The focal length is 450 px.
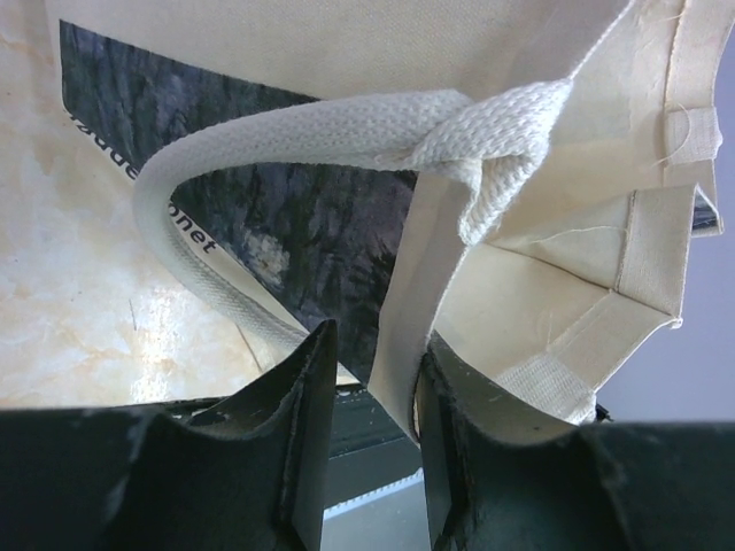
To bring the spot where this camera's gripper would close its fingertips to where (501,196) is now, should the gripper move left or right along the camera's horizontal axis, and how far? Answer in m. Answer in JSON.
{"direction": "right", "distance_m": 0.024}

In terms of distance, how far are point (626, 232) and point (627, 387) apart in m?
0.670

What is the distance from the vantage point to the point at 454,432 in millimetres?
72

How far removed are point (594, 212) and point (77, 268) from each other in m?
0.302

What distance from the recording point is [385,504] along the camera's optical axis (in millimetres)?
509

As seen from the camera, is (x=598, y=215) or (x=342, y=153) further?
(x=598, y=215)

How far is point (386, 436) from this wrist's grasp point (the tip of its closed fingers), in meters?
0.371

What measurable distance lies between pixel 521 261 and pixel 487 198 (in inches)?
8.39

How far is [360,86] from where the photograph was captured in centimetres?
10.0

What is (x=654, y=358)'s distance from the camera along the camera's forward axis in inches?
30.41

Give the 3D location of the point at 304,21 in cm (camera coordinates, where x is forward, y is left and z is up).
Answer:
(10.4, 1.6, 5.9)

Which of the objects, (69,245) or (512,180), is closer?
(512,180)

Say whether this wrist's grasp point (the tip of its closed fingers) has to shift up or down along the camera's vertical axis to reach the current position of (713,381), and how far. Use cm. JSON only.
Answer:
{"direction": "down", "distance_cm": 14.9}

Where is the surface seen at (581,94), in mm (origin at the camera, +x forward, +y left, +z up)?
(307, -144, 125)

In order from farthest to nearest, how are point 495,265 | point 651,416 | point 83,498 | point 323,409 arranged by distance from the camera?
point 651,416
point 495,265
point 323,409
point 83,498

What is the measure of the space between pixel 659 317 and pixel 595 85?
16.8 cm

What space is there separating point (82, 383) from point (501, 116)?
0.285 metres

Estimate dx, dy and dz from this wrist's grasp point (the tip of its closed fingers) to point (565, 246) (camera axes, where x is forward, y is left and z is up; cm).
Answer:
(12.3, -11.6, 3.8)

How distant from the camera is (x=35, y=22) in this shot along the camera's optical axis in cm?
22.0

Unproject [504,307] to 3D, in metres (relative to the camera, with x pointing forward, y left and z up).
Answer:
(0.262, -0.077, -0.018)

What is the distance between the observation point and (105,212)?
257 millimetres

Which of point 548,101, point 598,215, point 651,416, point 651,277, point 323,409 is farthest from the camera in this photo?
point 651,416

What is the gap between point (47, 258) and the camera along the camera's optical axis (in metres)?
0.241

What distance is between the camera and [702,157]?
11.43 inches

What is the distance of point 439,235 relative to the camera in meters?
0.103

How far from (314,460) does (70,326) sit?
0.231 m

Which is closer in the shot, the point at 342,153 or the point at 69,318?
the point at 342,153
